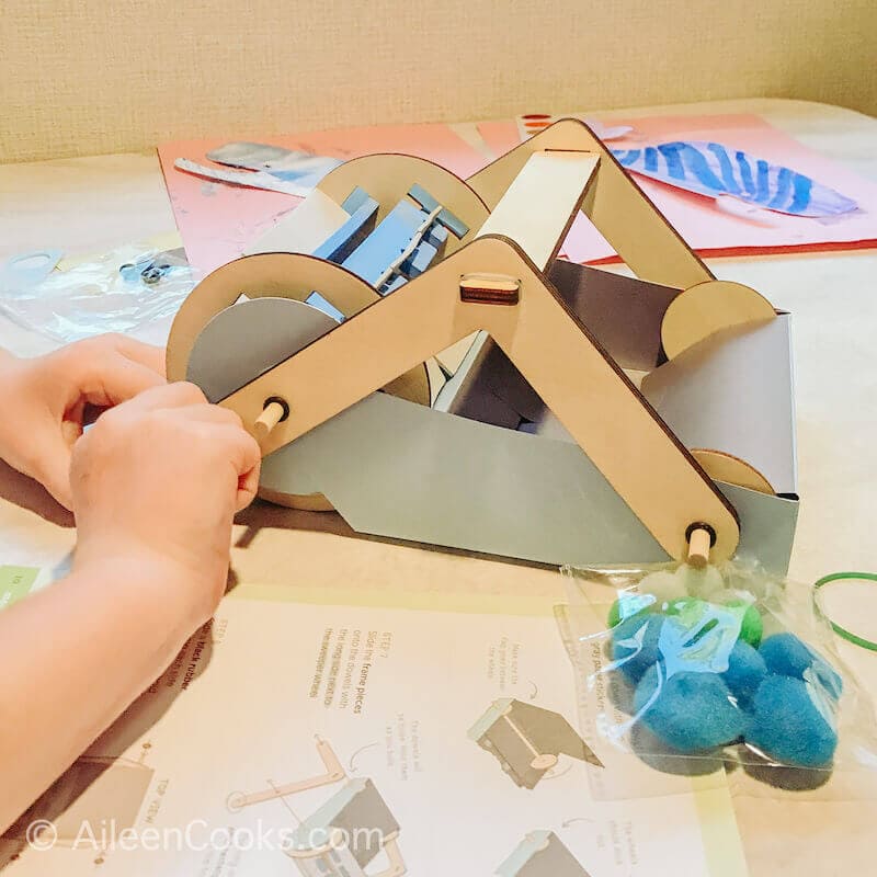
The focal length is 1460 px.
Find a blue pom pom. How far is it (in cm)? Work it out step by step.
Pixel: (688, 709)
Endpoints: (636, 692), (743, 728)
Apparent size = sqrt((743 - 636)^2 + (728 - 692)^2) = 113 px
Physical size: about 3.7 cm
Distance from the camera = focal length * physical size / apparent size = 1460 * 3.7 / 113 = 47.8 cm
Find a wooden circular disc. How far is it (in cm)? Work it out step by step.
Pixel: (276, 286)
Endpoints: (189, 295), (425, 367)
Apparent size = sqrt((425 - 189)^2 + (367 - 295)^2) = 247 px
Physical size: about 9.4 cm
Distance from the camera = focal length * physical size / apparent size = 1460 * 9.4 / 247 = 55.6 cm
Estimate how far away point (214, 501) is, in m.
0.507
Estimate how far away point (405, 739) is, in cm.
47.9
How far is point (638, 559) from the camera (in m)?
0.539
